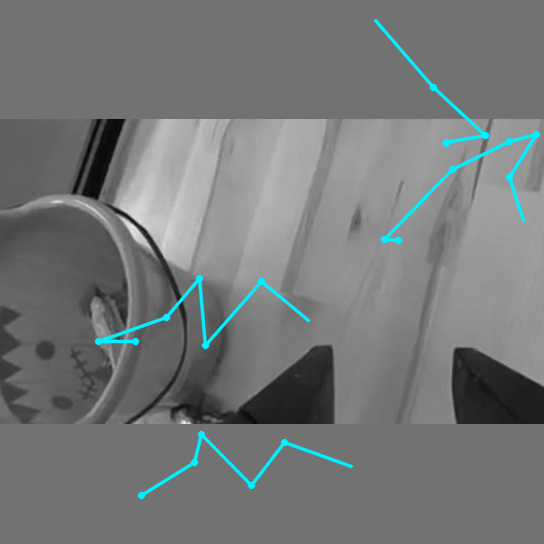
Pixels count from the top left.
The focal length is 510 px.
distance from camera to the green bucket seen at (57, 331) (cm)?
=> 39.6
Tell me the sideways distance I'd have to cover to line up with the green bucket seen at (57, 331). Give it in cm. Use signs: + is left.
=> 24.1
